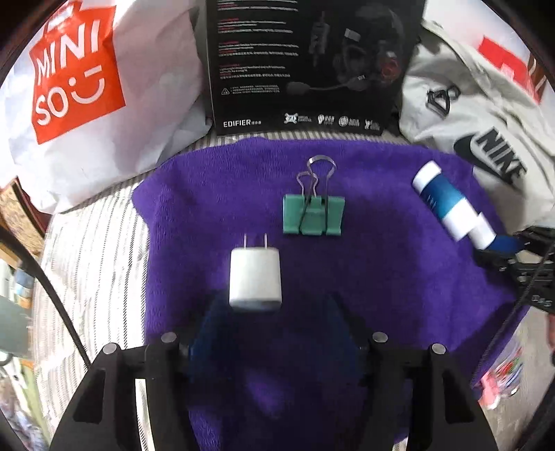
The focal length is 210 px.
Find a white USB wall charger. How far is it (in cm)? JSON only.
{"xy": [255, 279], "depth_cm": 10.6}
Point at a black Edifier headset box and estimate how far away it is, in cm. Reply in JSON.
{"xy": [312, 62], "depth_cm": 14.4}
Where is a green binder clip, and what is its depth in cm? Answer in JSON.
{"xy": [314, 215], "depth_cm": 14.1}
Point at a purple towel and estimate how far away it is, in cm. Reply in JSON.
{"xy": [398, 277], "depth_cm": 13.6}
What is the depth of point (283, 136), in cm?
21.2
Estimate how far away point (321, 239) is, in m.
0.15
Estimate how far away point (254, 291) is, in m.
0.10
